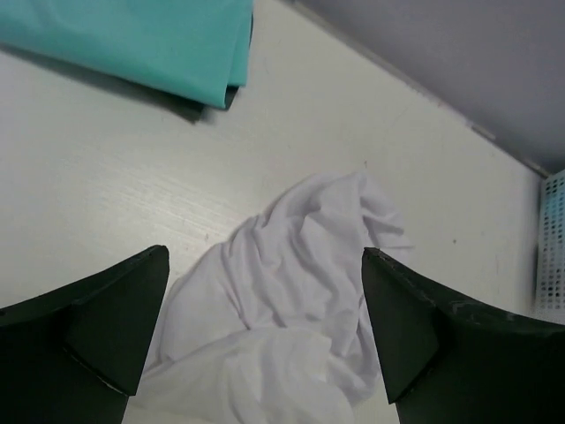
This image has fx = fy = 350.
Calculate the distance from the surface at <76, 233> to the surface at <108, 235>. In mm, please. Answer: That's roughly 29 millimeters.
Along the viewing direction, how far away is the surface at <76, 233>, in mm? Answer: Roughly 344 millimeters.
Please identify which of the surface at <108, 235> and the surface at <27, 332> is nearest the camera. Answer: The surface at <27, 332> is nearer the lens.
What's the range from the camera to the surface at <232, 257>, in mm? Answer: Depth: 402 millimeters.
Depth of the surface at <161, 271> from the viewer, in mm? Answer: Its depth is about 142 millimeters.
